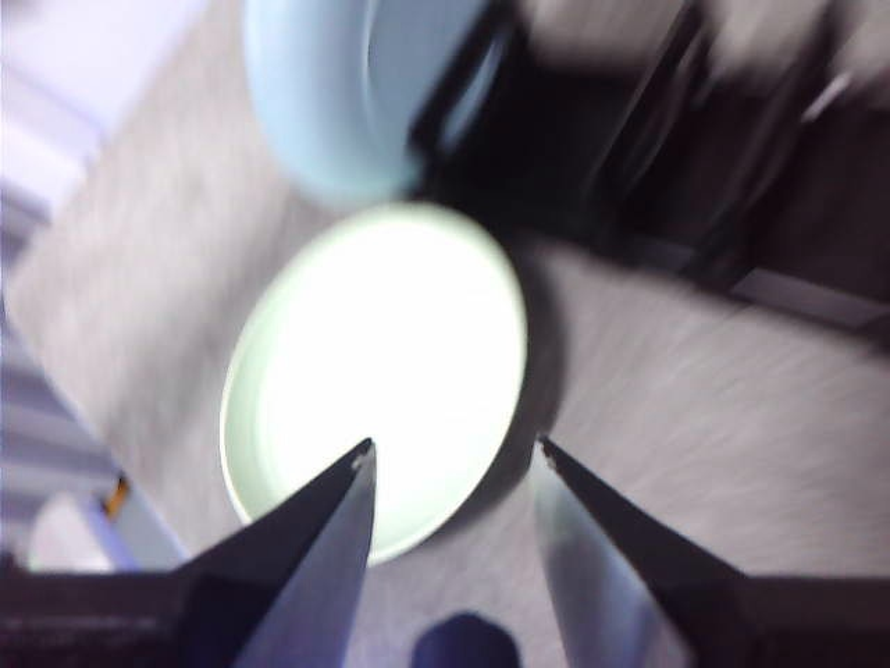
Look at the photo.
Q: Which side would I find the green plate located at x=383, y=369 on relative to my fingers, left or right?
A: left
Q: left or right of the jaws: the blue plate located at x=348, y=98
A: left
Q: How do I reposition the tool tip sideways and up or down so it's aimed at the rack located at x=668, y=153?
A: 4 inches to the right, 2 inches up
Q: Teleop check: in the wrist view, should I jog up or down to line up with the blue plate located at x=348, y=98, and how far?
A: 3 inches up
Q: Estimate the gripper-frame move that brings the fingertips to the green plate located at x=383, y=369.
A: 2 inches to the left, 3 inches down, 8 inches forward
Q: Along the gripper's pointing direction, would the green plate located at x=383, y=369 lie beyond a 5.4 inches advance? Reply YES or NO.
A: YES
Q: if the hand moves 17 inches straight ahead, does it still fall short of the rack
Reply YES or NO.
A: NO
